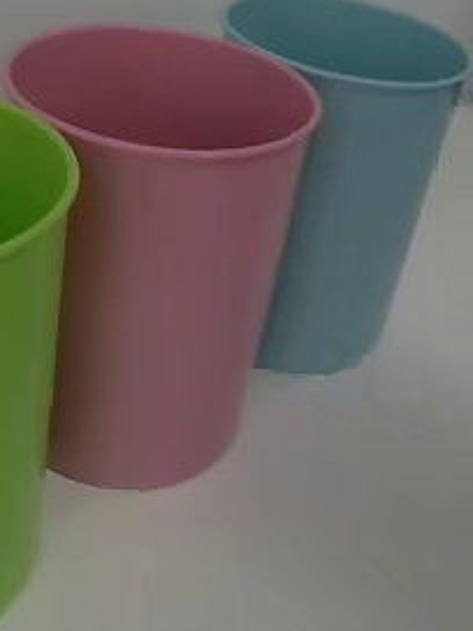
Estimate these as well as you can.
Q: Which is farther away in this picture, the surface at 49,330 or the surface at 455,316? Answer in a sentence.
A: The surface at 455,316 is further away.
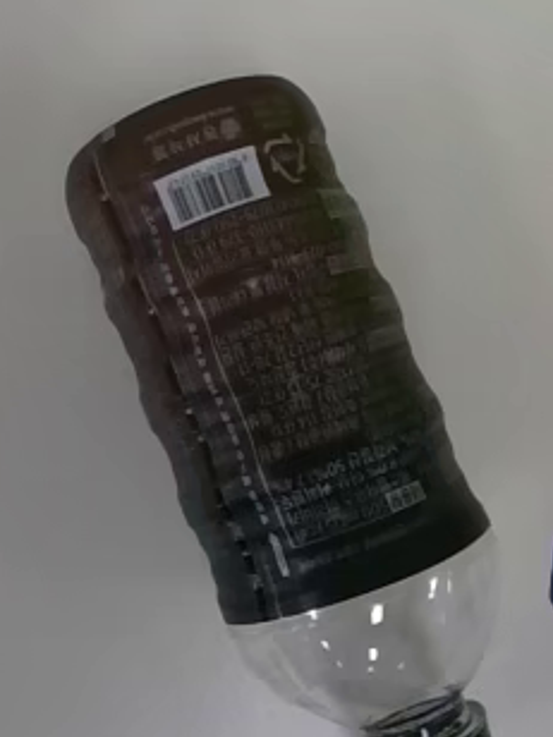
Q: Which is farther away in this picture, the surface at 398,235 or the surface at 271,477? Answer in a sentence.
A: The surface at 398,235 is further away.
